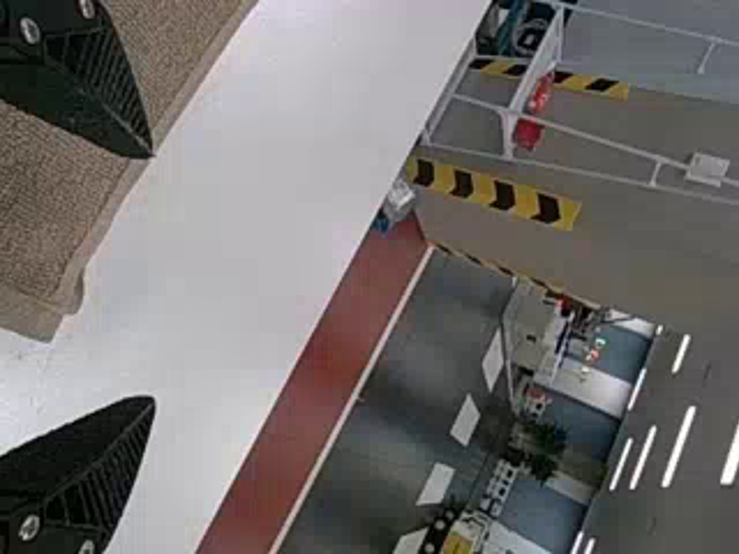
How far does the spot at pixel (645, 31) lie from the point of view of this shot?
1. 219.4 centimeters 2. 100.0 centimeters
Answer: 1
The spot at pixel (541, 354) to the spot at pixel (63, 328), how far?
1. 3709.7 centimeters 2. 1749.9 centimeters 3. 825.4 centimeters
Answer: 3
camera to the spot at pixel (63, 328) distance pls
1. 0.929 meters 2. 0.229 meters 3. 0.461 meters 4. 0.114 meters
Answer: 2
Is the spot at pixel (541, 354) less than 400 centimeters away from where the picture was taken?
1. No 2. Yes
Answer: 1
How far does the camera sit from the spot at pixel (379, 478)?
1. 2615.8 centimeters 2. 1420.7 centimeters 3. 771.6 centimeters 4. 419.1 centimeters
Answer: 4
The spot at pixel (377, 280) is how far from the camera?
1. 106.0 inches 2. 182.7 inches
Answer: 1
